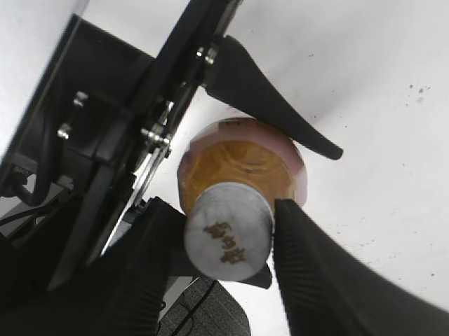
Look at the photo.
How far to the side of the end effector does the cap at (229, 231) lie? For the cap at (229, 231): 0.002 m to the right.
